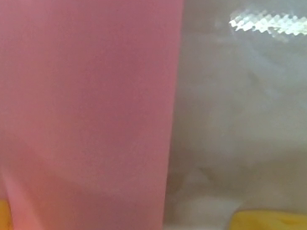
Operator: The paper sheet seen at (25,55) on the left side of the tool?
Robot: Yes.
